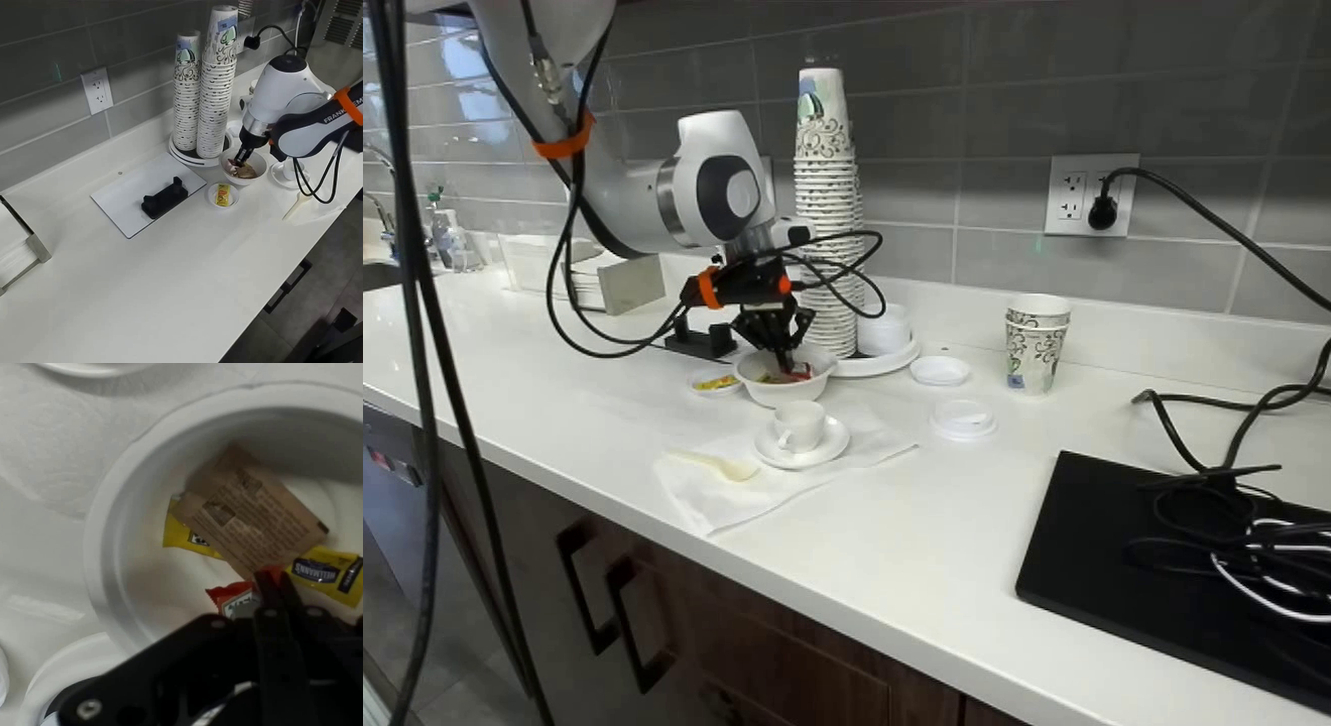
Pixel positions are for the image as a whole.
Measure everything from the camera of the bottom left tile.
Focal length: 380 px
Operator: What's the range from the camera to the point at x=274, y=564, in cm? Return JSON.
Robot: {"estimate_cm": 18.8}
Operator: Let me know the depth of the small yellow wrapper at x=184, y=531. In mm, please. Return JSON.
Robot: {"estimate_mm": 200}
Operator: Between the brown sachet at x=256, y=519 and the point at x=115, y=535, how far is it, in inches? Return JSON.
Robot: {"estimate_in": 2.6}
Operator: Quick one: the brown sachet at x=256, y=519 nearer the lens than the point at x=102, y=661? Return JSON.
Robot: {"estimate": true}
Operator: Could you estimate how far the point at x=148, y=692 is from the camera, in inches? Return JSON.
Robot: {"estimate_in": 3.6}
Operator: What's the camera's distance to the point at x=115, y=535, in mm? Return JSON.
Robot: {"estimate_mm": 162}
